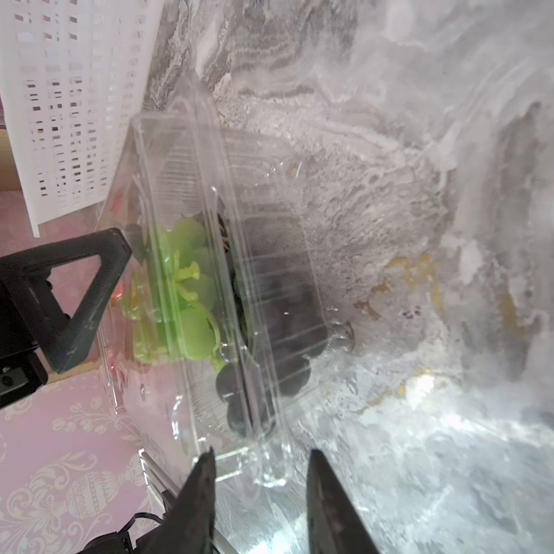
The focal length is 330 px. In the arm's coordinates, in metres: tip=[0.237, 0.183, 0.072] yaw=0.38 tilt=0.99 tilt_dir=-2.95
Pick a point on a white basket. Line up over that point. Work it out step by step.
White basket: at (70, 49)
Where the gripper would land: (393, 393)
Error right in the image ≈ -0.200 m
Error up in the image ≈ 0.148 m
Image right, in the arm's axes = (cos(yaw), sin(yaw)) = (cos(0.38), sin(0.38)) = (0.929, 0.371)
Image up, in the arm's axes = (-sin(yaw), cos(yaw)) = (-0.371, 0.929)
Move = error right · image right + error up · image up = -0.200 · (0.929, 0.371) + 0.148 · (-0.371, 0.929) = (-0.241, 0.063) m
Goal = tip + move = (0.237, 0.183) + (-0.241, 0.063) = (-0.004, 0.246) m
Length of the move = √((-0.241)² + 0.063²) = 0.249 m
Lined up before the move (within 0.02 m)? 0.249 ≥ 0.02, so no
